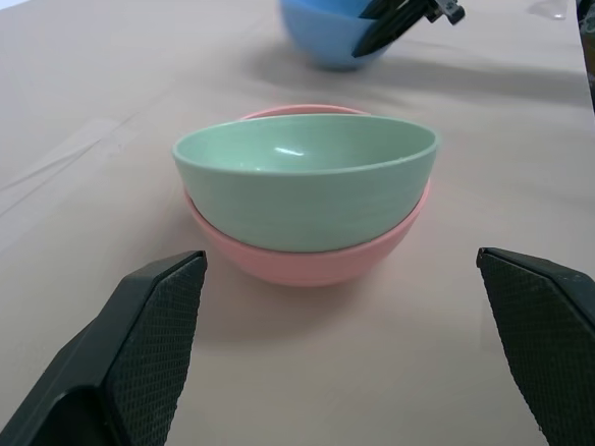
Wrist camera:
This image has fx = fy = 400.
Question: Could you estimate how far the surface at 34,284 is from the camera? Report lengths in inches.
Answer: Around 9.6 inches.

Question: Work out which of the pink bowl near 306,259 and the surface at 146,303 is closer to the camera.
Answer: Going with the surface at 146,303.

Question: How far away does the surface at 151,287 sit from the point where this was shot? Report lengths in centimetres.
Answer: That's 7.4 centimetres.

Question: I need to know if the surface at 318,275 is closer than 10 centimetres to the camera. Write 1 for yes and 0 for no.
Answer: 0

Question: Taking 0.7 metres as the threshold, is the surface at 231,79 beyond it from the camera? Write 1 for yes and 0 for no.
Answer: 0

